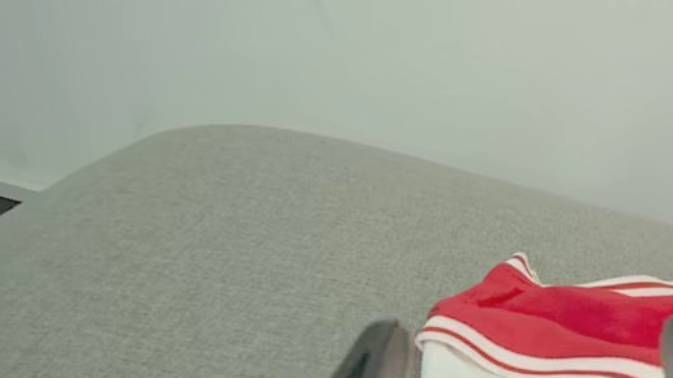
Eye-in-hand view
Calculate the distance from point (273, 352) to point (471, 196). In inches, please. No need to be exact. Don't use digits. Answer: Eight inches.
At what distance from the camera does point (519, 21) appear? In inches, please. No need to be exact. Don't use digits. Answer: Twenty-five inches.
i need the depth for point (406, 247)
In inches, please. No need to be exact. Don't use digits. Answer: Thirteen inches.
